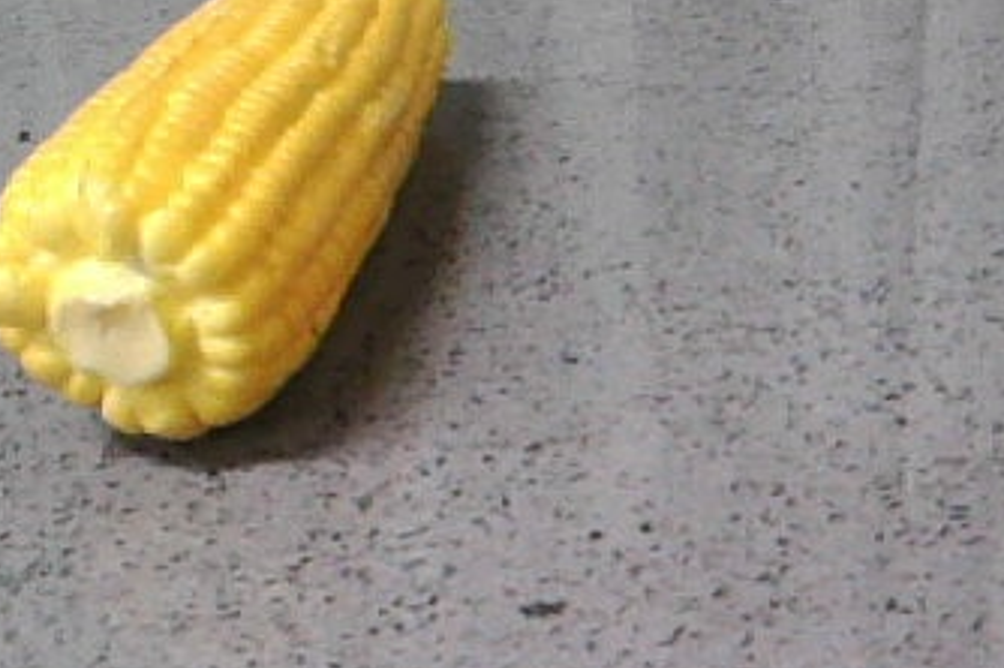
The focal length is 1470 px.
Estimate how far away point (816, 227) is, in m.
0.293
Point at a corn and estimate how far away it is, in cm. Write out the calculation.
Location: (220, 182)
Opposite edges: (126, 68), (347, 289)
Apparent size = √((347 − 126)² + (289 − 68)²) = 313 px
True size ≈ 5.0 cm
Distance from the camera = focal length × true size ÷ apparent size = 1470 × 5.0 ÷ 313 = 23.5 cm
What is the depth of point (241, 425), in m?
0.244
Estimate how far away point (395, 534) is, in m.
0.219
